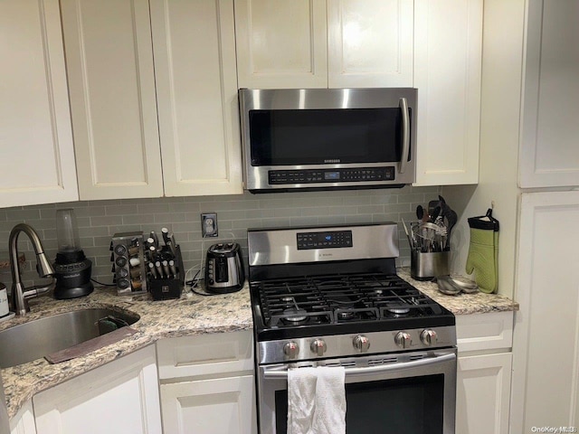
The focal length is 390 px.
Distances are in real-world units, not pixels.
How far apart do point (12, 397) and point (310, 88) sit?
4.79 feet

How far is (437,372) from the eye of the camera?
149 cm

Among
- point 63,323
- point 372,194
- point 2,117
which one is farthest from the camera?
point 372,194

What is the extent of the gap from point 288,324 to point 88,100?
3.87 feet

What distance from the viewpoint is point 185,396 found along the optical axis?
1463 millimetres

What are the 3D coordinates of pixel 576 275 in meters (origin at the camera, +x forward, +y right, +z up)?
(1.64, 1.20, -0.24)

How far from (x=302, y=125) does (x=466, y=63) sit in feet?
2.60

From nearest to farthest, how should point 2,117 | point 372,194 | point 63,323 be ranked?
point 2,117, point 63,323, point 372,194

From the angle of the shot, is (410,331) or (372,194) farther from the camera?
(372,194)

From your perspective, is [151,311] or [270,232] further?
[270,232]

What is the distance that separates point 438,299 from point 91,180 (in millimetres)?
1526

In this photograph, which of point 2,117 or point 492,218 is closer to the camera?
point 2,117

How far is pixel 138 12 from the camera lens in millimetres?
1561

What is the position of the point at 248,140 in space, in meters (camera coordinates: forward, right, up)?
(1.63, -0.17, 0.32)

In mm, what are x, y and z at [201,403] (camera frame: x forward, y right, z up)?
(1479, -331, -702)

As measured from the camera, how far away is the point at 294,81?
167 cm

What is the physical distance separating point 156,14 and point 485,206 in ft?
5.30

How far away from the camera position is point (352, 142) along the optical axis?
169cm

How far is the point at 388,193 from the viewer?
2.09 meters

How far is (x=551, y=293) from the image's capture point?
64.2 inches

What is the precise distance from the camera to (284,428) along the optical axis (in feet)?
4.75

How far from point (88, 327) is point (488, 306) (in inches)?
66.4

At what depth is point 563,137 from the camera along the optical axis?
1567 mm
